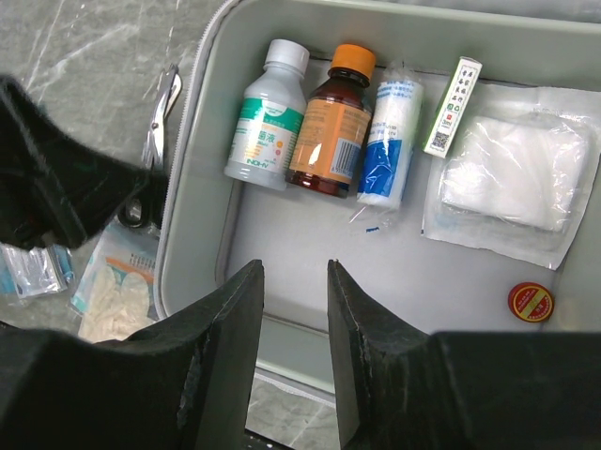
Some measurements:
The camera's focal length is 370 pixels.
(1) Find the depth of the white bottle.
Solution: 9.6 inches
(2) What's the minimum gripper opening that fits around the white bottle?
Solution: 1.6 inches
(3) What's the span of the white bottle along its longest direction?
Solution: 3.8 inches
